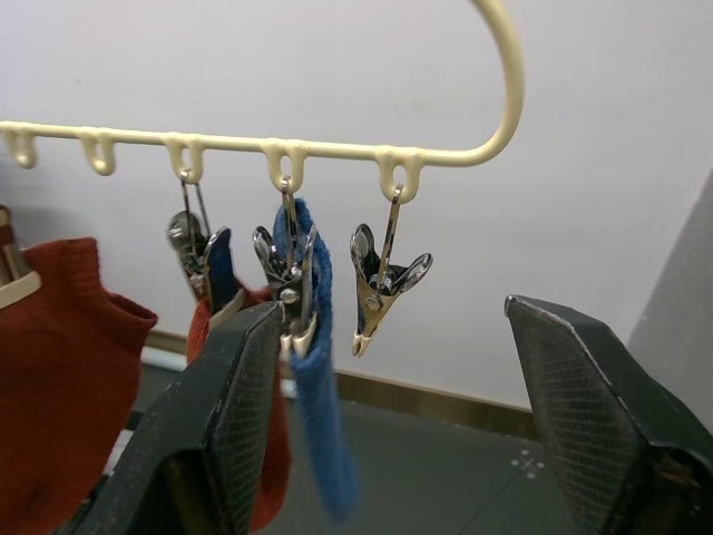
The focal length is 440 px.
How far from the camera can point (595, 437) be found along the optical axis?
0.069 m

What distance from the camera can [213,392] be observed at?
6.7 centimetres

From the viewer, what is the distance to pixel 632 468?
0.202 ft

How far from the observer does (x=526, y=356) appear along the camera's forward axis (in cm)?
9.8

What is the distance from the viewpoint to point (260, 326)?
0.289 ft

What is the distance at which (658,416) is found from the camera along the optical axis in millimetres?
62

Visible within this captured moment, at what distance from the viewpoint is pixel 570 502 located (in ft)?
0.252

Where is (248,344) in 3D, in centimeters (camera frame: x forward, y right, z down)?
(8.0, -2.0, 1.5)

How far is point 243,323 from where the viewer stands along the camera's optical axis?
0.286 feet

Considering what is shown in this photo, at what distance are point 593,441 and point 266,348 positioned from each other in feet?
0.199

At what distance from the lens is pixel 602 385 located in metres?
0.068

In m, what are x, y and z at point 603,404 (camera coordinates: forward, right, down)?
(0.067, 0.039, 0.022)

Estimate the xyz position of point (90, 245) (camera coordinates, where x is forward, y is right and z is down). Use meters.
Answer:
(0.265, -0.164, -0.011)
